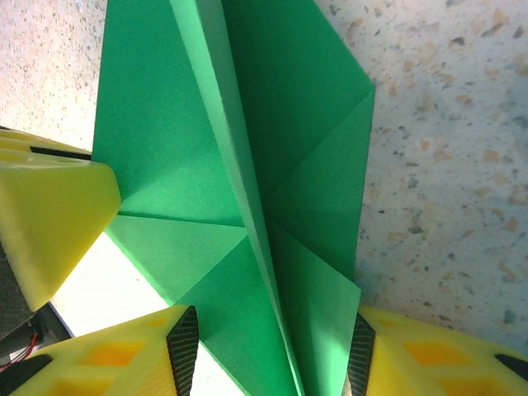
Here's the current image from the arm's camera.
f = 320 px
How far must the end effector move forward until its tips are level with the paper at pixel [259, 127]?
Approx. 1.2 in
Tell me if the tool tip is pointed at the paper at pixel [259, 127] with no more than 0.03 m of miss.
No
